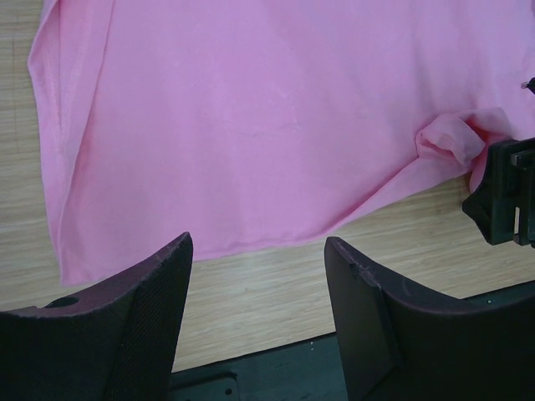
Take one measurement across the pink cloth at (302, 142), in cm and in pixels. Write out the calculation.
Physical span ≈ 45.2 cm
Opposite edges: (41, 142), (489, 142)
Apparent span = 489 - 41 = 448 px
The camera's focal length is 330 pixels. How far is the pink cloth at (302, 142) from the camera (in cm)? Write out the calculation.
Depth = focal length · physical span / apparent span = 330 · 45.2 / 448 = 33.3 cm
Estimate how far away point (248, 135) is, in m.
0.333
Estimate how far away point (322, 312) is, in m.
0.352
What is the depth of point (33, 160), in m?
0.292
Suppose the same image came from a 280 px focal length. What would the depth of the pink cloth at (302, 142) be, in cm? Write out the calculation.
Depth = focal length · physical span / apparent span = 280 · 45.2 / 448 = 28.2 cm
